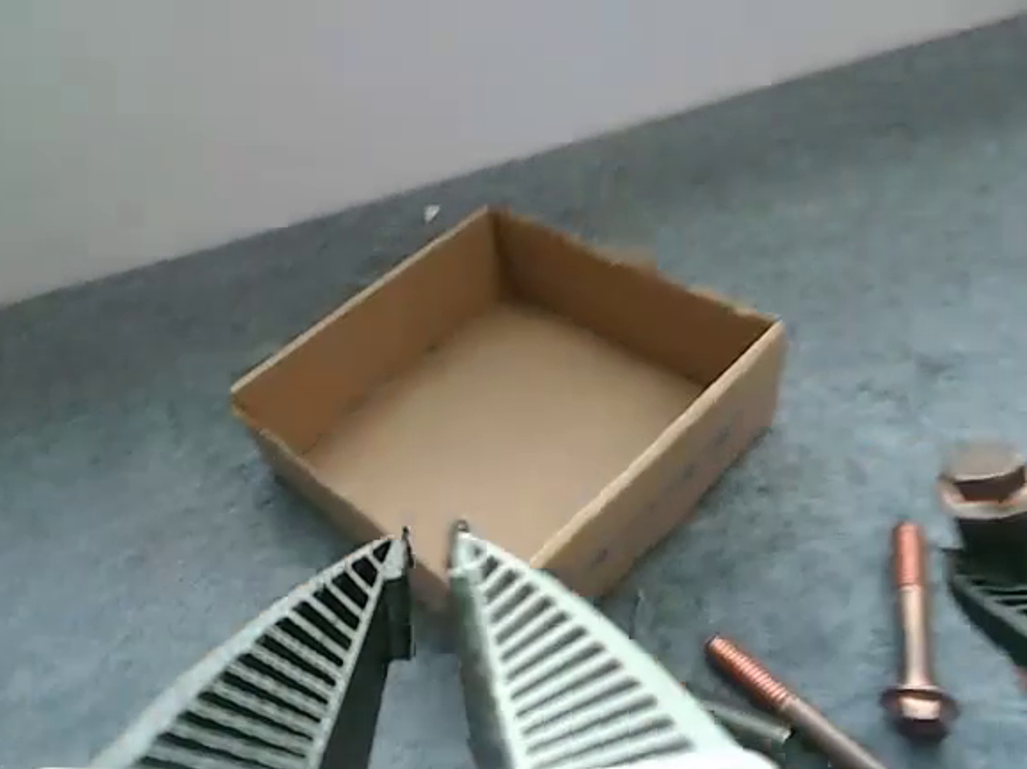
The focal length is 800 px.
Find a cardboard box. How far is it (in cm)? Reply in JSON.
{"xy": [523, 382], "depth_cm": 36.3}
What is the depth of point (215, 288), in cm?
46.7
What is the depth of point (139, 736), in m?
0.084
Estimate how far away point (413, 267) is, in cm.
35.1
